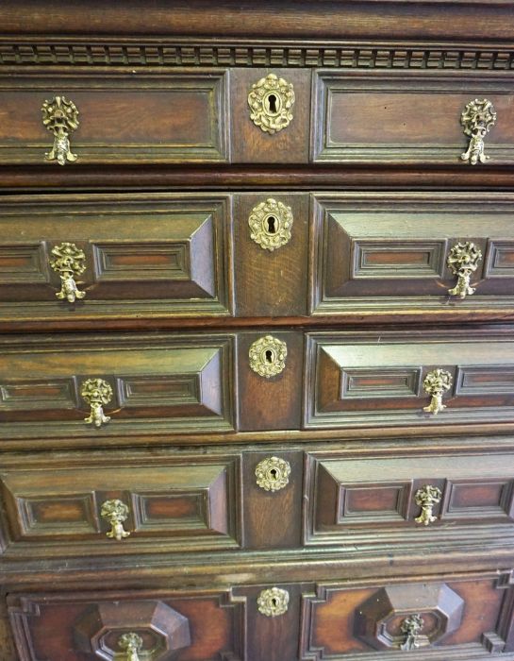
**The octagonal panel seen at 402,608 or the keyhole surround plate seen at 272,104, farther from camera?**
the octagonal panel

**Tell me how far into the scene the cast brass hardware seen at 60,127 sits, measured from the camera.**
~828 mm

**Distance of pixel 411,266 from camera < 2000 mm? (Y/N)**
Y

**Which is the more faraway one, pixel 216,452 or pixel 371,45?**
pixel 216,452

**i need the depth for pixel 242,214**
~872 mm

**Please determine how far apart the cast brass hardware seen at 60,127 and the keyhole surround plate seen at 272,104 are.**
~269 mm

